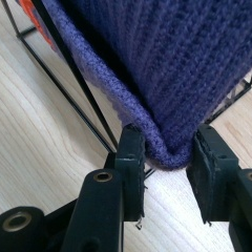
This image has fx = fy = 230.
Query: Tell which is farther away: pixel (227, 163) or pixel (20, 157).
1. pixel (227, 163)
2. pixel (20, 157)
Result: 2.
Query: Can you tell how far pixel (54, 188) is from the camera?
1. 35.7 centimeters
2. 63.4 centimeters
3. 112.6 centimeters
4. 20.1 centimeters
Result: 4.
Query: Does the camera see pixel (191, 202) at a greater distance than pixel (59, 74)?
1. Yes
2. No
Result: 2.
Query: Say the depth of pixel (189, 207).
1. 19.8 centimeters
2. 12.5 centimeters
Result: 1.
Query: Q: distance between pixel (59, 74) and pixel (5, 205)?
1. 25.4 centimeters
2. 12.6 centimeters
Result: 2.
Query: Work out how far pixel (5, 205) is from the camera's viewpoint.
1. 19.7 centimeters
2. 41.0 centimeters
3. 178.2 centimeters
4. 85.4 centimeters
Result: 1.
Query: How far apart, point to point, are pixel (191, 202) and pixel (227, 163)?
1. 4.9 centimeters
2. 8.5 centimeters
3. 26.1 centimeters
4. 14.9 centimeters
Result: 4.
